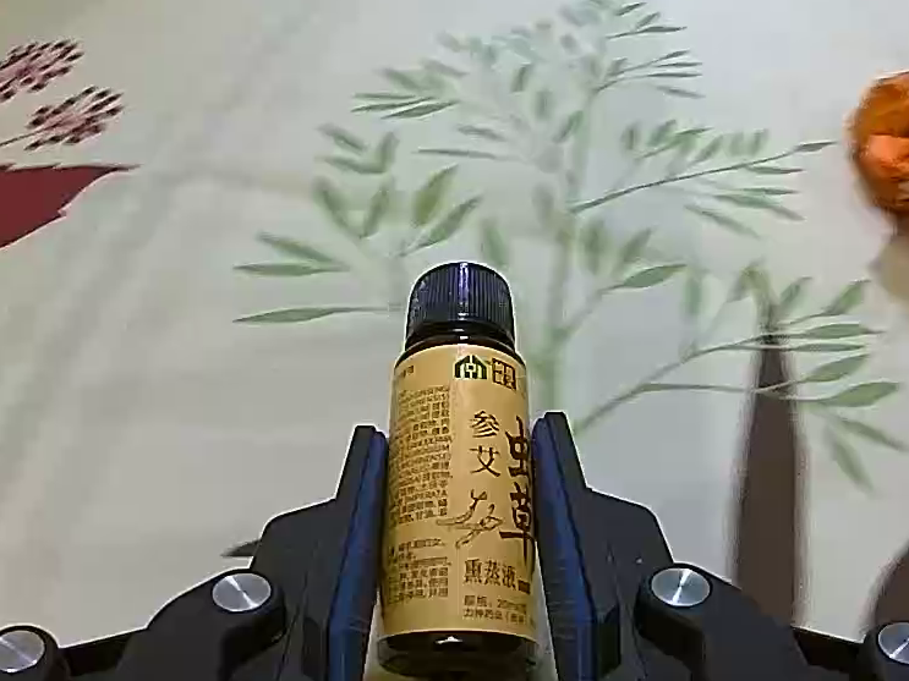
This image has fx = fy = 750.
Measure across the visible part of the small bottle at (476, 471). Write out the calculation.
Physical size ≈ 2.1 cm
Endpoints: (389, 468), (530, 473)
Apparent size = √((530 − 389)² + (473 − 468)²) = 141 px
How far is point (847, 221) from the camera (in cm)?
22.4
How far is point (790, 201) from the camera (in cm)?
23.0
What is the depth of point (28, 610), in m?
0.13
